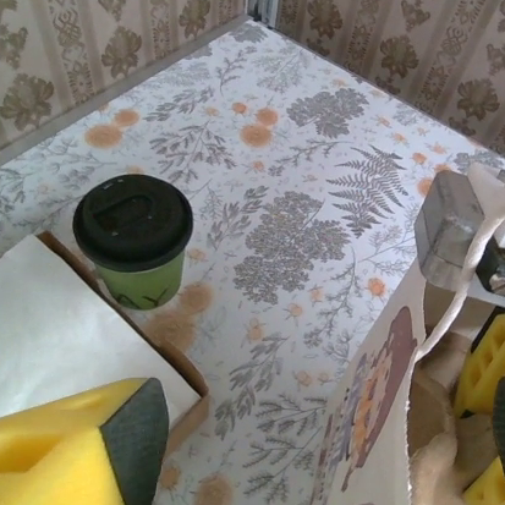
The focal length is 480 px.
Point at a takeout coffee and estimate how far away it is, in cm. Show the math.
Pixel: (132, 237)
Opposite edges: (95, 267), (190, 207)
Size in the image = √((190 − 95)² + (267 − 207)²) = 112 px
Physical size ≈ 8.4 cm
Distance = focal length × physical size / size in the image = 480 × 8.4 / 112 = 36.0 cm
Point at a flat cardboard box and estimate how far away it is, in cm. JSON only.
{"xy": [191, 378], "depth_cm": 36.5}
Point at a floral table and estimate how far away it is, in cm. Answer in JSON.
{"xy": [294, 163], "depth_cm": 59.8}
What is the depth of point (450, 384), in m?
0.247
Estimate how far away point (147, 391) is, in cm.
8.6
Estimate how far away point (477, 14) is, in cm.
64.9
